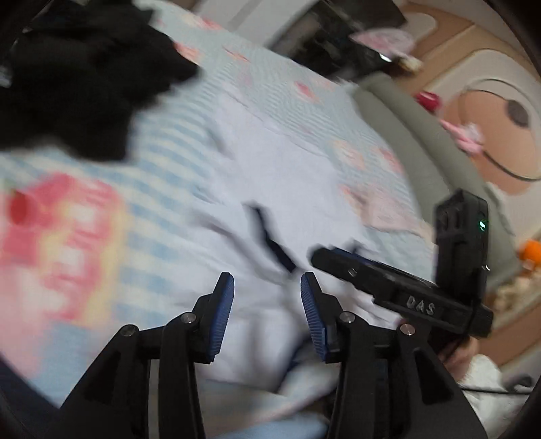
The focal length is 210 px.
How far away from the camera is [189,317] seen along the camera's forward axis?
0.073m

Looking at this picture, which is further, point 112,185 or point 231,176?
point 231,176

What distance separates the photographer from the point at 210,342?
65 mm

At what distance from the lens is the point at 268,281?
0.146m

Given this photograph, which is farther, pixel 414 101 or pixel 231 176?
pixel 414 101

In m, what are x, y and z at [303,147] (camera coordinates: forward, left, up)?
(0.278, -0.054, 0.108)

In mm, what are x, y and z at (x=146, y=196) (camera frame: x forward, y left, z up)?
(112, 73, 17)

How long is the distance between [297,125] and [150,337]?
32.9cm

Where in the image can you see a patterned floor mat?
[490,101]

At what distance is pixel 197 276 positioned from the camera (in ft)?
0.381

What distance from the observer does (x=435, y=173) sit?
26.58 inches

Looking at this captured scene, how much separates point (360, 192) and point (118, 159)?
13.81 inches

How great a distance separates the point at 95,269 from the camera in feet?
0.253

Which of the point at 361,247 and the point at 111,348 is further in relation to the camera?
the point at 361,247

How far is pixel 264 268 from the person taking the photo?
149 millimetres

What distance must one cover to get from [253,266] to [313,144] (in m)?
0.239

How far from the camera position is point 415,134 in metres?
0.773

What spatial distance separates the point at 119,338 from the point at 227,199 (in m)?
0.120
